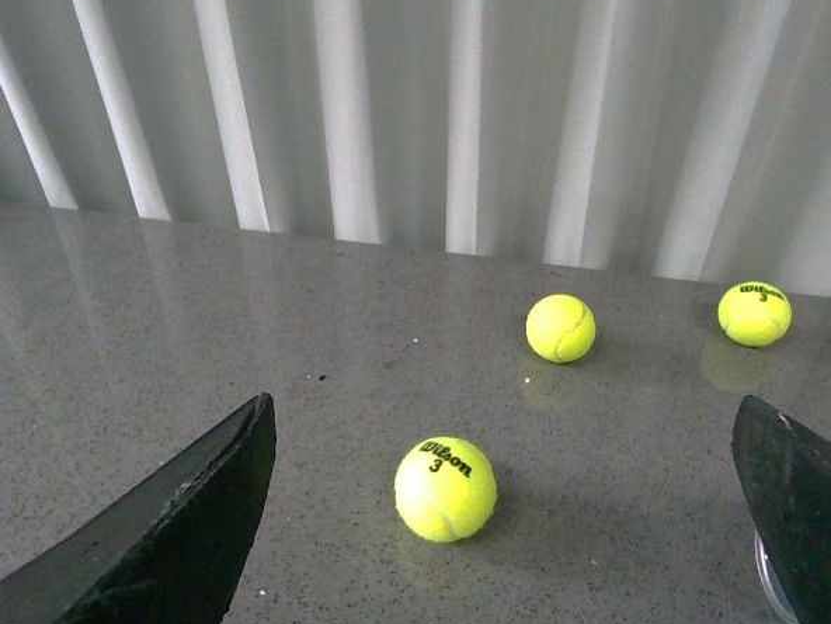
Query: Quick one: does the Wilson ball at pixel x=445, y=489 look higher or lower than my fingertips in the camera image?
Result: lower
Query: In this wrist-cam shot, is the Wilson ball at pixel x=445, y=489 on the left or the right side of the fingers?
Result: left
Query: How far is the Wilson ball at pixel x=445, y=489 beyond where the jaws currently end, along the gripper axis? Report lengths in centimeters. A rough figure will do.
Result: 17 cm
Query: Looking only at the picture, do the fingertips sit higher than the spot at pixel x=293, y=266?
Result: no
